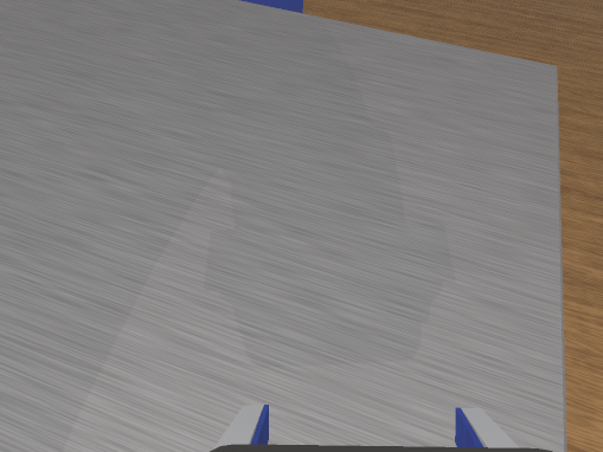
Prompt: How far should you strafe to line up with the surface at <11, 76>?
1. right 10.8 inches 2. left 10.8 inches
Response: 2

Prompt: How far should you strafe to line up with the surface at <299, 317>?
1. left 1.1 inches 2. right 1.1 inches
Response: 1

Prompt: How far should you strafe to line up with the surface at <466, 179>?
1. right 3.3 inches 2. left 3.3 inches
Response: 1

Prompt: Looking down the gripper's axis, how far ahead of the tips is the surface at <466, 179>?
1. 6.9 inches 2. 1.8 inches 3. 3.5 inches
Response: 1

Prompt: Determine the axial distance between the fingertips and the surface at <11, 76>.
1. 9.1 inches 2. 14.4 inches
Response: 1

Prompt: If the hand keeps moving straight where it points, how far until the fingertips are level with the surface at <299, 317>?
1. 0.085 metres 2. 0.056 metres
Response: 1

